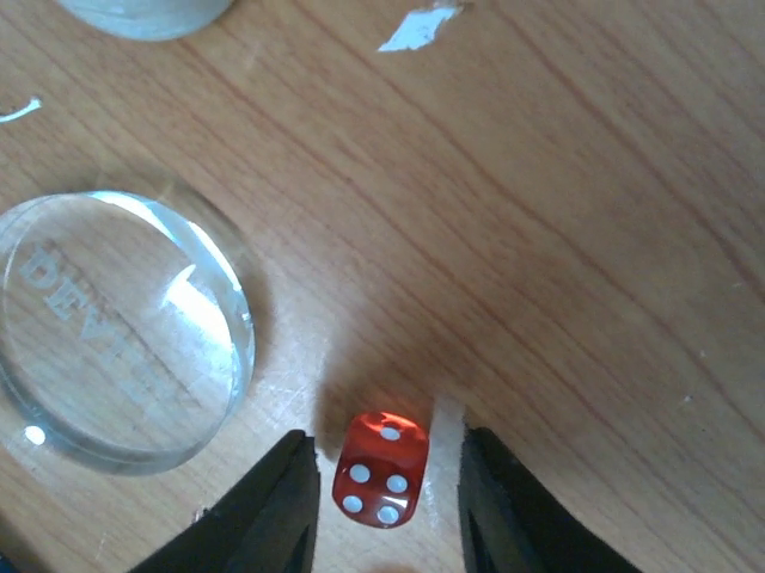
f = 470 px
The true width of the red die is 16mm.
